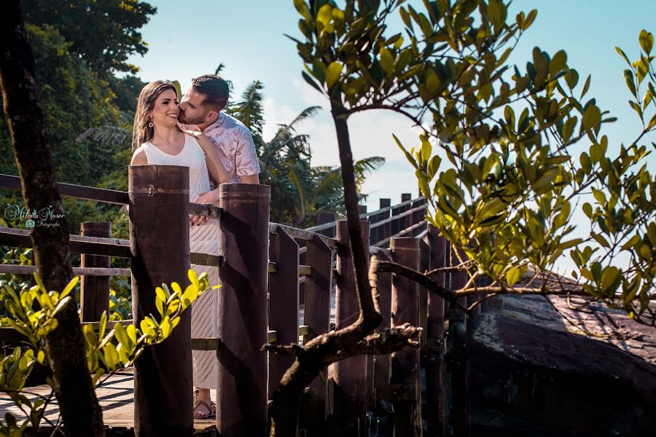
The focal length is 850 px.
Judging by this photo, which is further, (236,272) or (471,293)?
(236,272)

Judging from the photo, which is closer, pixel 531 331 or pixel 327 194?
pixel 531 331

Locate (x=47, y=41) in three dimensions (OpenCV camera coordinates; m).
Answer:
(-6.94, -4.39, 21.14)

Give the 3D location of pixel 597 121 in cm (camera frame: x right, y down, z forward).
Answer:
(61, -22, 193)

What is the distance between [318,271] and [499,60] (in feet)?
11.1

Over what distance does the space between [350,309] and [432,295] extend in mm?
2959

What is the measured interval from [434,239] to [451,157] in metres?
7.01

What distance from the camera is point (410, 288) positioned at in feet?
22.9

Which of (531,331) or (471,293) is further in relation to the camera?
(531,331)

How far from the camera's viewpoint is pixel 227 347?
365cm

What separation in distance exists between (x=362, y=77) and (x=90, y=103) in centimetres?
2162

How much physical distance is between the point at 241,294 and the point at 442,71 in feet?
6.95

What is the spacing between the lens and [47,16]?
2488 centimetres

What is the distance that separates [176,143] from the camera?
13.0 feet

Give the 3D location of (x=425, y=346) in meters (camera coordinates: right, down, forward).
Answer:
(0.96, 1.26, 8.42)

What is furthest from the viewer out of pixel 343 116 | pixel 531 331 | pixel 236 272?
pixel 531 331

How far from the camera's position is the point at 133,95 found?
2944 cm

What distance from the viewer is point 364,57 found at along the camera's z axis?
1.70 meters

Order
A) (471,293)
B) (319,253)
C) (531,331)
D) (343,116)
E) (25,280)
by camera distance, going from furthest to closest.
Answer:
1. (531,331)
2. (25,280)
3. (319,253)
4. (471,293)
5. (343,116)

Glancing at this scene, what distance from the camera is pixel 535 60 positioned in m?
1.79

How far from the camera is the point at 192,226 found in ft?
12.6

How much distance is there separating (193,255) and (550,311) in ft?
27.4

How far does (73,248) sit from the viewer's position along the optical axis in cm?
287
